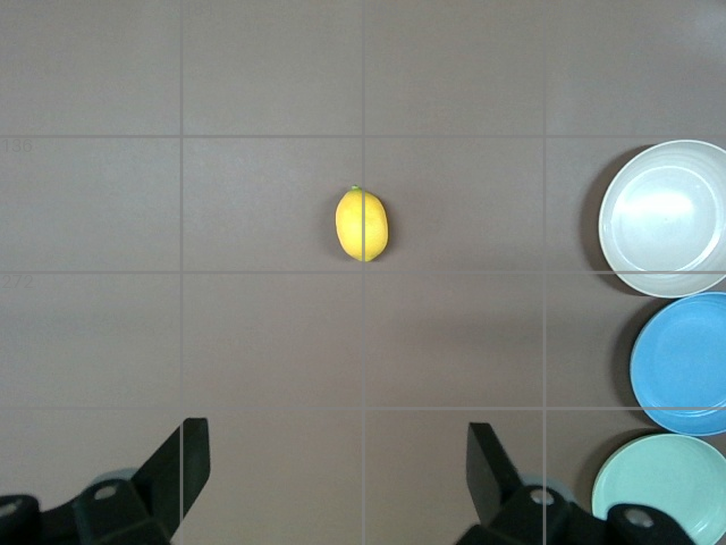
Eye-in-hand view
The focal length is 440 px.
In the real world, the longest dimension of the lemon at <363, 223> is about 9 centimeters.
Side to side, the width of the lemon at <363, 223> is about 6 centimeters.
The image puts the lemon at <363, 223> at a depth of 52 centimeters.
